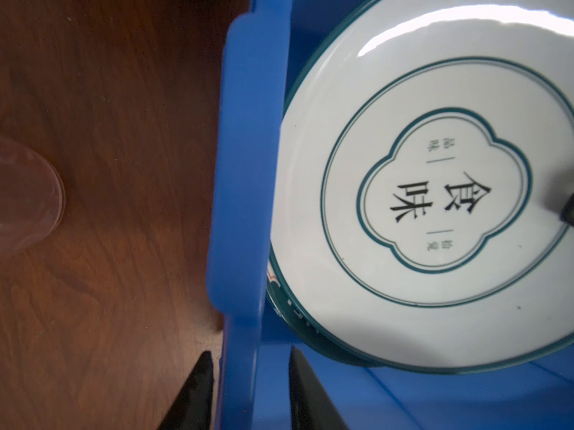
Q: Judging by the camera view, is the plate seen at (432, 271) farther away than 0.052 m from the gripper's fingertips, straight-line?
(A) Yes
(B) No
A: (A) Yes
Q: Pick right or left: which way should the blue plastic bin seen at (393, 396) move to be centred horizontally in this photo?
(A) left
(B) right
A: (A) left
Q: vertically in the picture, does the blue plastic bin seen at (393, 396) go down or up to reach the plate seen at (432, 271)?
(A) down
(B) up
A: (B) up
